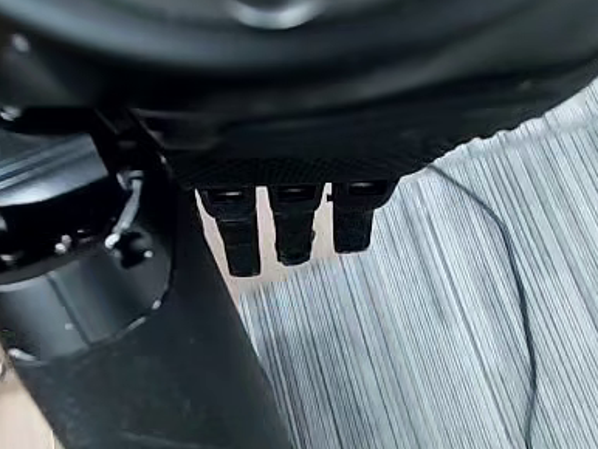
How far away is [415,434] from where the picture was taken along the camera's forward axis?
0.54m

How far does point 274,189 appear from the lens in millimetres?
112

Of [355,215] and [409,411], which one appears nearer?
[355,215]

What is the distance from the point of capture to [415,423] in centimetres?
54.8

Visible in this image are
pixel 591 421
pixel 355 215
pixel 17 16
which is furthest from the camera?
pixel 591 421

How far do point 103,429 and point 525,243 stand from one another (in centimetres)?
63.0

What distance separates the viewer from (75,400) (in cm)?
5.7

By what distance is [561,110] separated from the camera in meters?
0.68

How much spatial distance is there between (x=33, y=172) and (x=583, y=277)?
2.121 feet

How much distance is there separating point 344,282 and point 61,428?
1.890ft

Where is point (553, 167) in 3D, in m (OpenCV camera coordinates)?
(0.307, -0.064, 0.647)

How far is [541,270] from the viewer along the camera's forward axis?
60.1 centimetres

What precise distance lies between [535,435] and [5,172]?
60.7 centimetres

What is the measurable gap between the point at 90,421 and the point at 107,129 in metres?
0.04

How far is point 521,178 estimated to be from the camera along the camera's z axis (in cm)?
64.7

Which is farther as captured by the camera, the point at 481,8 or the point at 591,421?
the point at 591,421

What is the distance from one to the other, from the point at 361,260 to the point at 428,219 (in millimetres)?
98

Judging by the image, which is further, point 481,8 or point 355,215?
point 355,215

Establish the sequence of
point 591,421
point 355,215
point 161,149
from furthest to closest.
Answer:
point 591,421 > point 355,215 > point 161,149

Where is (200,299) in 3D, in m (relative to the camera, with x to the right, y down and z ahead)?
(-0.014, 0.011, 0.067)

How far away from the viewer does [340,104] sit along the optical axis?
0.06 m

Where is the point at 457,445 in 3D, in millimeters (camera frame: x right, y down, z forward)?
(179, 250, 535)

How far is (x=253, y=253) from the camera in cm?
15.3
